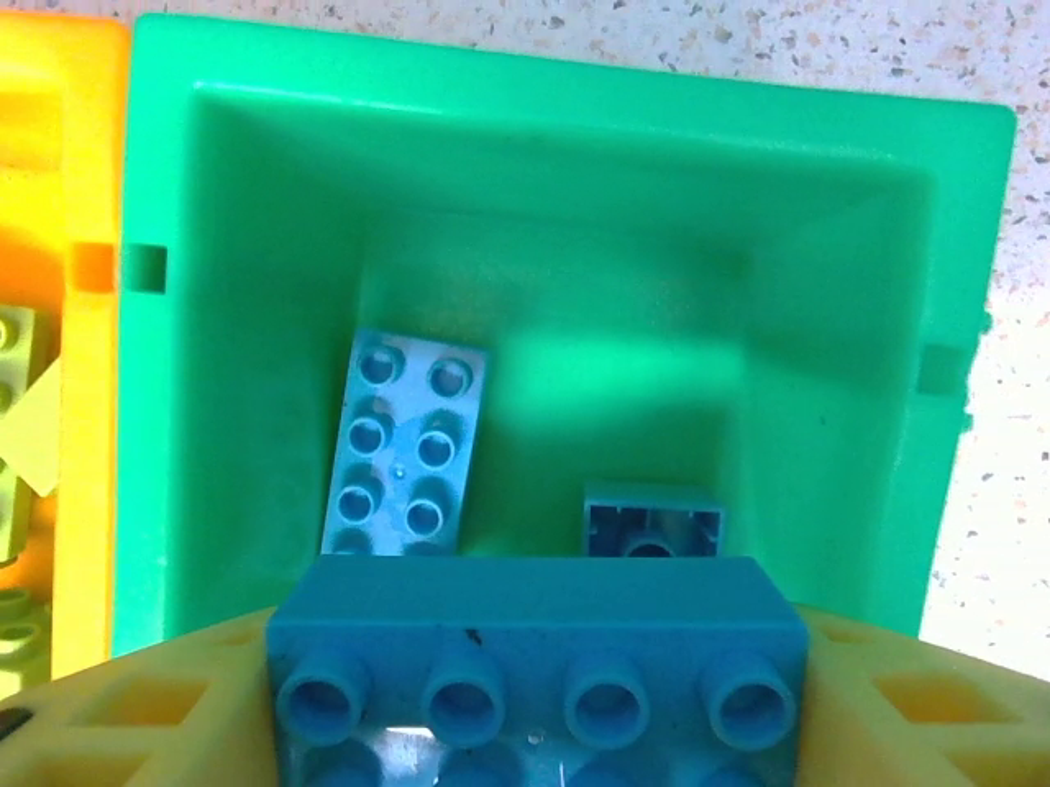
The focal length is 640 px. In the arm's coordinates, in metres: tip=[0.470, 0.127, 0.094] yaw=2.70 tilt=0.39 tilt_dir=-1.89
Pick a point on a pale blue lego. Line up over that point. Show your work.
Pale blue lego: pixel (404, 443)
Going straight down, the gripper lands at: (537, 638)
Offset right in the image ≈ -0.033 m
Offset up in the image ≈ 0.021 m
Image right, in the arm's axes = (cos(yaw), sin(yaw)) = (cos(2.70), sin(2.70)) = (-0.904, 0.427)
Image up, in the arm's axes = (-sin(yaw), cos(yaw)) = (-0.427, -0.904)
Move = offset right × image right + offset up × image up = -0.033 × (-0.904, 0.427) + 0.021 × (-0.427, -0.904) = (0.021, -0.033) m
Goal = tip + move = (0.470, 0.127) + (0.021, -0.033) = (0.491, 0.094) m
Length of the move = √(0.021² + (-0.033)²) = 0.039 m
Lined up before moving (within 0.02 m)? 0.039 ≥ 0.02, so no
